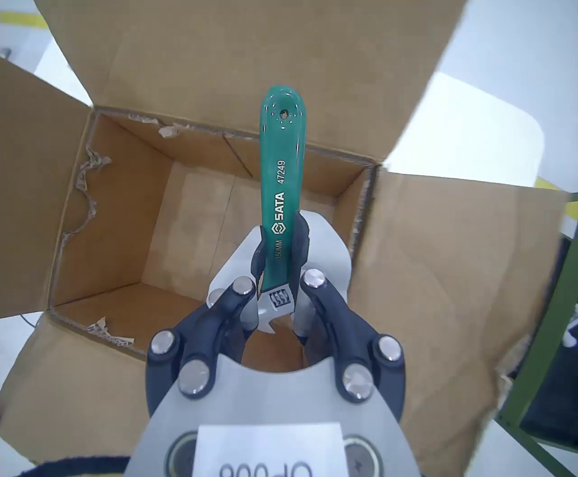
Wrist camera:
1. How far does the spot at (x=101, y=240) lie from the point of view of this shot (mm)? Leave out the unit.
280
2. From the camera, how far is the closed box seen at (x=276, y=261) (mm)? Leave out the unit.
closed box not found
